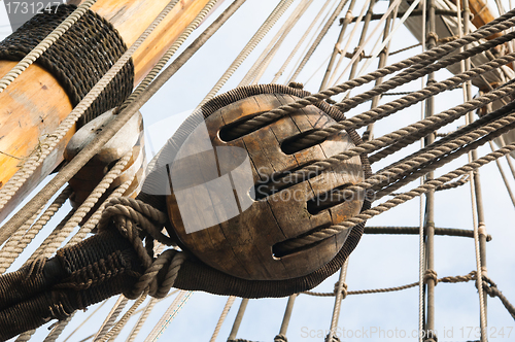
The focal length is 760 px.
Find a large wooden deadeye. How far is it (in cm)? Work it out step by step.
Location: (258, 194)
Edges: (167, 198), (363, 179)
Size in the image = √((363 − 167)² + (198 − 179)²) = 197 px
Actual size ≈ 30.0 cm
Distance = focal length × actual size / size in the image = 760 × 30.0 / 197 = 115.7 cm
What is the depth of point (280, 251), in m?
1.166
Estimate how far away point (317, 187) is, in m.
1.157
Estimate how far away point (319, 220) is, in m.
1.154
